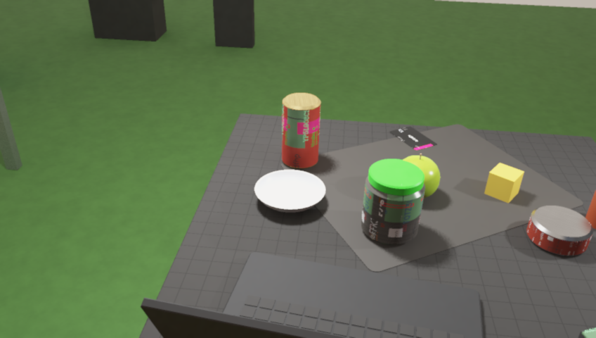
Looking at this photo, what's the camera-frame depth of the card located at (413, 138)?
Approximately 1071 millimeters.
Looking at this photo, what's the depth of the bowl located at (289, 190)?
Approximately 896 millimeters.
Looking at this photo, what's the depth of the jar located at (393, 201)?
Approximately 741 millimeters.
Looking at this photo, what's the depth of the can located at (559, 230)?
Approximately 770 millimeters.
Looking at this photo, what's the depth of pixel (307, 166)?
Approximately 958 millimeters.
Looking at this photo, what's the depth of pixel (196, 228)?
Approximately 811 millimeters.
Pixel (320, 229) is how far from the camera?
Approximately 817 millimeters.
